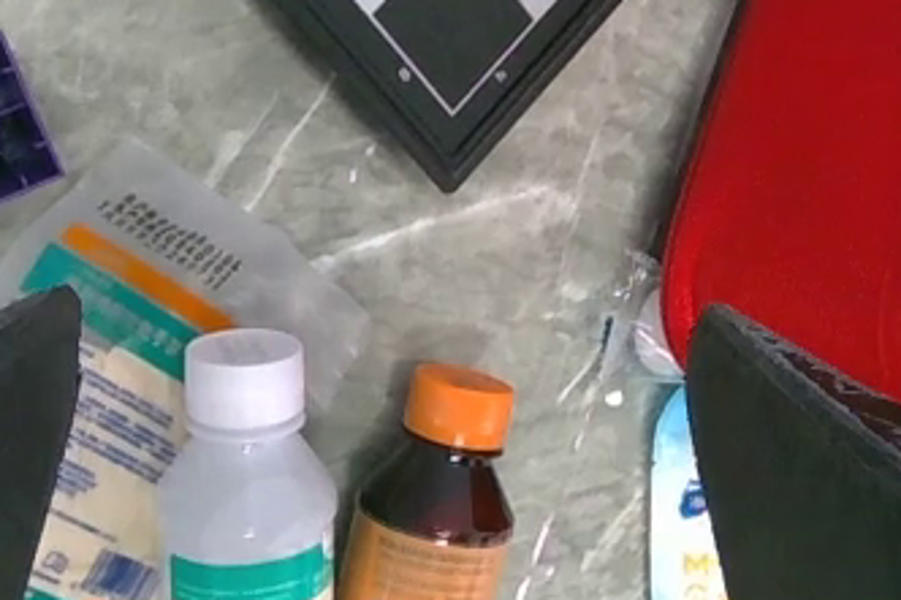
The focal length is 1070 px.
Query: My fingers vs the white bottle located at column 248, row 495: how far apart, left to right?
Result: 0.035 m to the left.
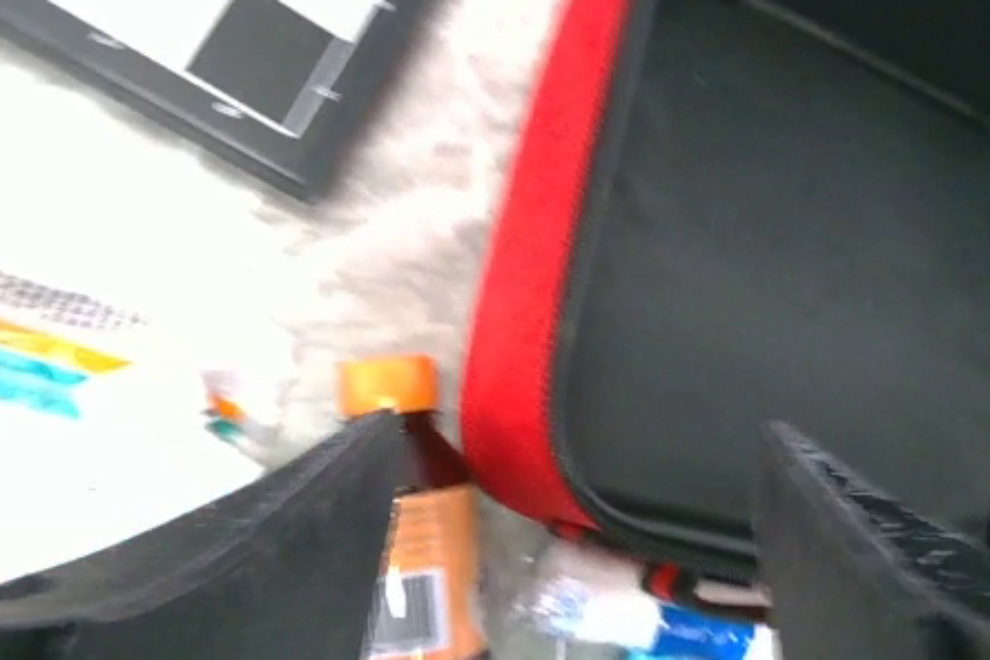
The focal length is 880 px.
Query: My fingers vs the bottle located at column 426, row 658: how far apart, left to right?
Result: 0.045 m to the left.
